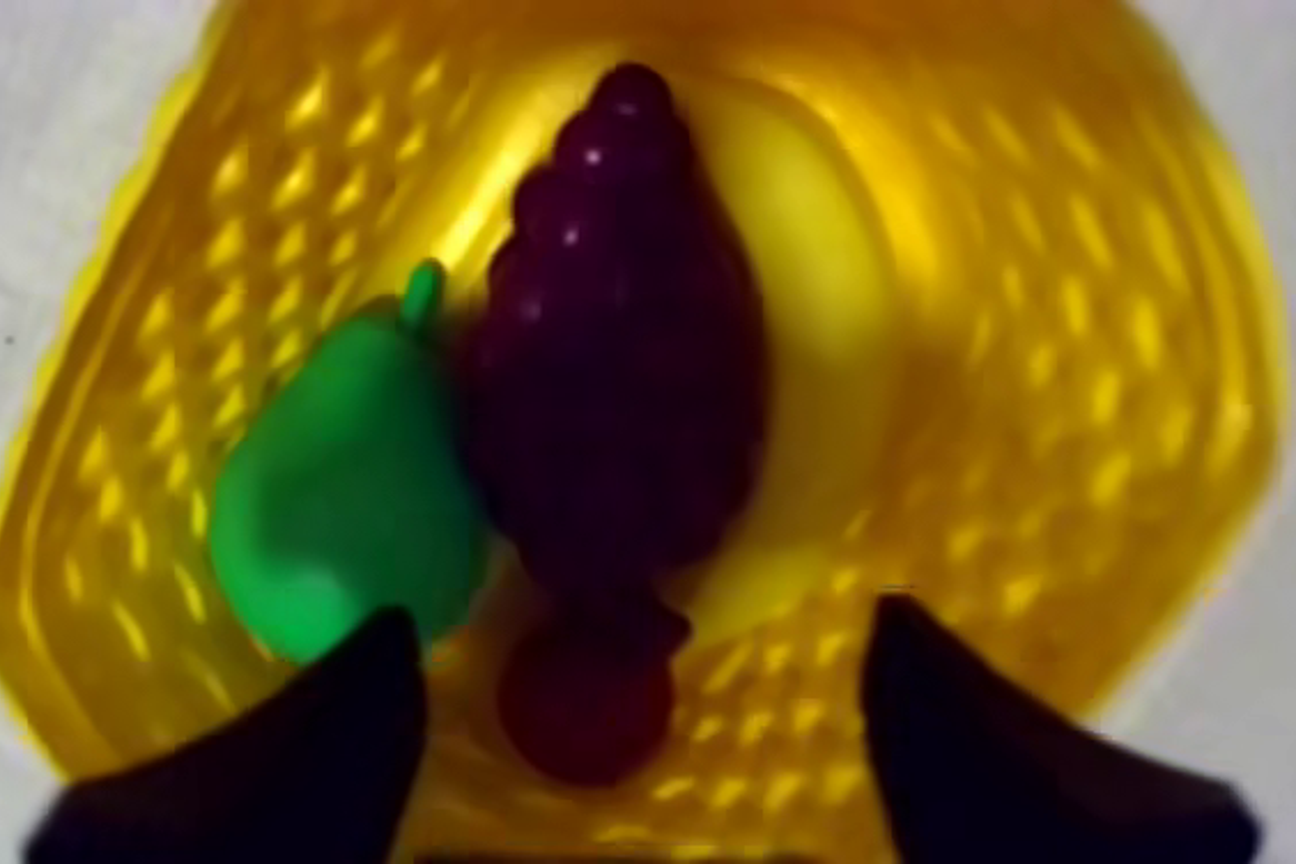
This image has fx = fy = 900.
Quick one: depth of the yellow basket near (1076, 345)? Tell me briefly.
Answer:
Estimated at 17.8 cm.
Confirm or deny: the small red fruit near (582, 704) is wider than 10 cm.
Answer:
no
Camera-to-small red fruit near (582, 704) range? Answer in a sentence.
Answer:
I'd say 20.2 cm.
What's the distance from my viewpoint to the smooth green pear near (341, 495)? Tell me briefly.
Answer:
Estimated at 16.6 cm.
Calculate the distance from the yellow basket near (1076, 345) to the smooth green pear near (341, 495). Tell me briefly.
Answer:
About 15.5 cm, straight-line.
